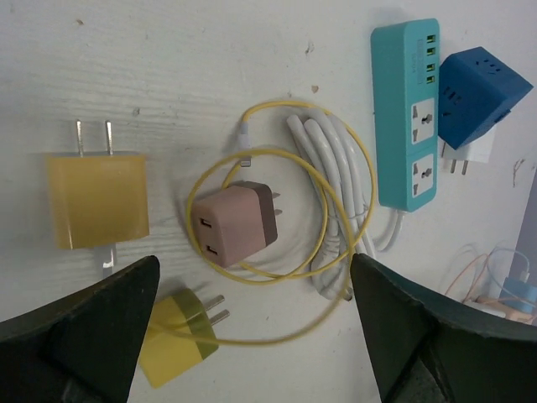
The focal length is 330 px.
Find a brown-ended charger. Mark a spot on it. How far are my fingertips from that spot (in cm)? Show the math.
Where the fingertips would meet: pixel (255, 258), depth ≈ 14.8 cm
Brown-ended charger: pixel (235, 225), depth ≈ 19.1 cm
Ahead = object depth - fingertip depth = 19.1 - 14.8 = 4.3 cm
Right of the fingertips ≈ -1.4 cm
Down from the fingertips ≈ -1.2 cm
Distance = √(ahead² + right² + down²) = √(4.3² + (-1.4)² + (-1.2)²) = 4.7 cm
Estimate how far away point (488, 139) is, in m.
0.356
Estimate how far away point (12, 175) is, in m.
0.149
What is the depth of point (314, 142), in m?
0.209
